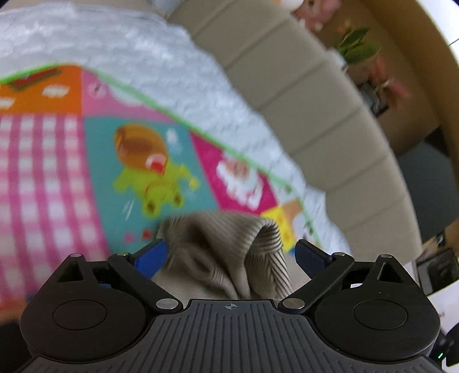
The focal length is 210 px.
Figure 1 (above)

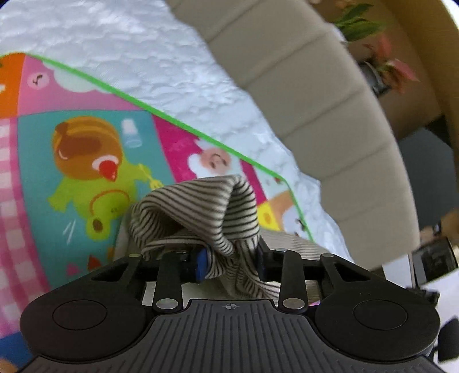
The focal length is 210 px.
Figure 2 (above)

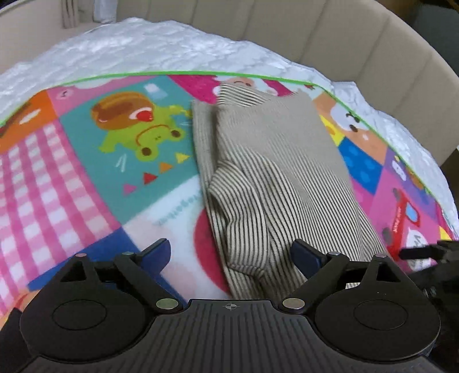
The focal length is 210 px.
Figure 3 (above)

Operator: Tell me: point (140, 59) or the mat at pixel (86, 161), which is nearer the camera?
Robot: It's the mat at pixel (86, 161).
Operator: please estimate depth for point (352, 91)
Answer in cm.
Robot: Maybe 47.9 cm.
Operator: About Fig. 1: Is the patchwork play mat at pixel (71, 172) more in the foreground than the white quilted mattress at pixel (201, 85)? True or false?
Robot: True.
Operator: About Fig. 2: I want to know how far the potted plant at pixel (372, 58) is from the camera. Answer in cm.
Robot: Depth: 54.0 cm.
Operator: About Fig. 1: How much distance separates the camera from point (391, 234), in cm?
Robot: Depth: 65.4 cm.
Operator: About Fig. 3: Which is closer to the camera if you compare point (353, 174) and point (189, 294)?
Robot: Pretty sure it's point (189, 294).
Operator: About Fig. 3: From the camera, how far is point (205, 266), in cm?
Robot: Point (205, 266) sits about 16.9 cm away.
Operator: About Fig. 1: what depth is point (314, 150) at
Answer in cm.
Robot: Around 65.3 cm.
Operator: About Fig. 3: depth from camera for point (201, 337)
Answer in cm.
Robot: It's 4.7 cm away.
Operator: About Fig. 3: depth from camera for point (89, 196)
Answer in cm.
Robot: 17.2 cm from the camera.
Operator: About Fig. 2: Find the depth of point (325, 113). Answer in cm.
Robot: Roughly 53.2 cm.
